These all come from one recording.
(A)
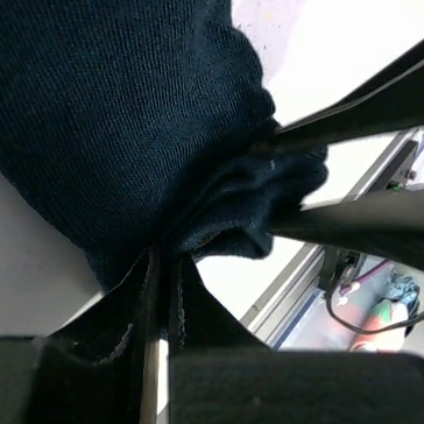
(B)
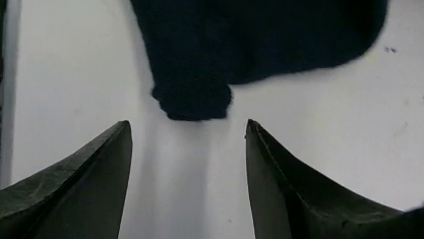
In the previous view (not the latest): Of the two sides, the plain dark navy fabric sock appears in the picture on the left.
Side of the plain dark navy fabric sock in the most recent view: right.
